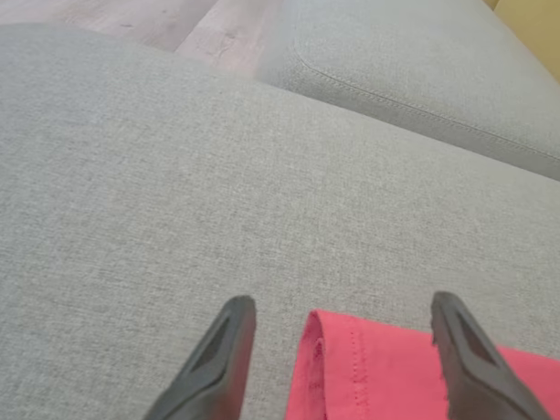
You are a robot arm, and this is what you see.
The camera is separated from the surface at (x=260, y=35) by 160.8 cm.
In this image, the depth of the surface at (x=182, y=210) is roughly 24.0 cm.
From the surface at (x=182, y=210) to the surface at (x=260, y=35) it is 148.8 cm.
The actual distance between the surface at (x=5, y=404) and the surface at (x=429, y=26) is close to 77.2 cm.
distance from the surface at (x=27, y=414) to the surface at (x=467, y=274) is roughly 22.0 cm
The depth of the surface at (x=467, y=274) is 24.9 cm.
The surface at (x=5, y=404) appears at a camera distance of 15.3 cm.
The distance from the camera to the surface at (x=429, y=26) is 74.3 cm.
